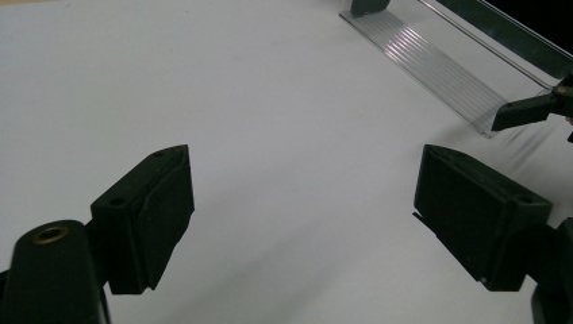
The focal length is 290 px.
**What is the true 3D distance from the spot at 456,112 to the spot at 373,51?
a) 5 inches b) 10 inches**
a) 5 inches

**What is the true 3D distance from the spot at 287,227 to the spot at 281,164?
a) 2 inches b) 1 inch**
a) 2 inches

**What is the true 3D distance from the spot at 425,277 to the spot at 530,209?
a) 6 inches b) 11 inches**
a) 6 inches

**What is the distance between the camera and the spot at 281,164?
a) 9 inches b) 1 inch c) 2 inches d) 5 inches**
a) 9 inches

**How far back from the lens is the spot at 287,227?
a) 8 inches b) 27 inches c) 15 inches d) 4 inches**
a) 8 inches

**Find the distance between the spot at 415,23 and the camera.
a) 34 inches b) 67 inches c) 133 inches d) 17 inches**
d) 17 inches

**Less than 6 inches from the camera: is that where the spot at 530,209 is?
a) Yes b) No**
a) Yes

**What depth would a depth sensor at the camera report for the spot at 456,112?
a) 13 inches b) 26 inches**
a) 13 inches

